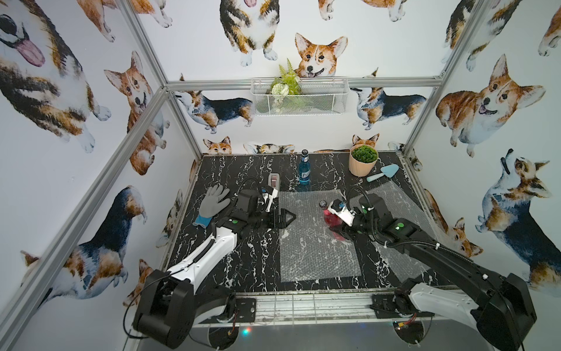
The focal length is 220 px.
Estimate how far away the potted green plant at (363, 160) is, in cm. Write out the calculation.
Edges: (363, 144), (363, 176)
Actual span ≈ 16.4 cm
Span in pixels = 176 - 144 = 32 px
Depth = focal length · actual span / span in pixels = 220 · 16.4 / 32 = 112.7 cm
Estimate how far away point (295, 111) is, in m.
0.922
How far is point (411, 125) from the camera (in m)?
1.143
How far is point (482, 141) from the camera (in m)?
0.787
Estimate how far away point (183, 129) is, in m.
1.094
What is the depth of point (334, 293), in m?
0.801
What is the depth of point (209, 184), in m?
1.113
